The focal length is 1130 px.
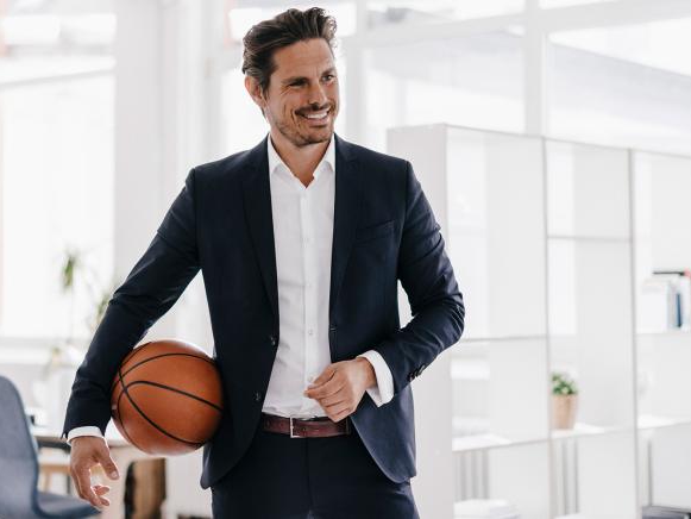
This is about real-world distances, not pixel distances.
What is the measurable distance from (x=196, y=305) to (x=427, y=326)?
12.6ft

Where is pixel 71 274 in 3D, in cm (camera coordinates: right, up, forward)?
(-135, -7, 554)

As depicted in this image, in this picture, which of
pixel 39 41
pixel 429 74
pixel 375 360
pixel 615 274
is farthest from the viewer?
pixel 39 41

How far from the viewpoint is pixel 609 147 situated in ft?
12.8

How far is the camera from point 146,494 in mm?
5620

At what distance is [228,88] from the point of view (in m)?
5.93

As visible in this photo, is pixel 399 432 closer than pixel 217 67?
Yes

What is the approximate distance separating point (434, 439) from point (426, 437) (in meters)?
0.03

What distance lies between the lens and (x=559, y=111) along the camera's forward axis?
4926 mm

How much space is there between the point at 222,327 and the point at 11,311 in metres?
5.21

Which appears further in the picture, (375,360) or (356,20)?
(356,20)

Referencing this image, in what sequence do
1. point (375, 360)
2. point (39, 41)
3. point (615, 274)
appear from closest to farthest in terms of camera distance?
point (375, 360)
point (615, 274)
point (39, 41)

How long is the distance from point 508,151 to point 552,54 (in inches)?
56.3

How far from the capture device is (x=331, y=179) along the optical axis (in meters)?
2.02

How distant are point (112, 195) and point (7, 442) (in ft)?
7.96

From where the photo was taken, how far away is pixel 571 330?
496 cm

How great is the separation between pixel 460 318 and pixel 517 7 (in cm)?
326

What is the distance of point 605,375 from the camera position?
3.99 metres

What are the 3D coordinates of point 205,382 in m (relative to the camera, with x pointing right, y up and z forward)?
(-0.25, -0.22, 2.00)

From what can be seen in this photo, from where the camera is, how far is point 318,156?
203 cm

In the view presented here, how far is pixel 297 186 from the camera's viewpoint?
6.62 feet

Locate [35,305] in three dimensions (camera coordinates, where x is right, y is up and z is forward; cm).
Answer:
(-187, -28, 676)

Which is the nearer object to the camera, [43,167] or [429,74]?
[429,74]
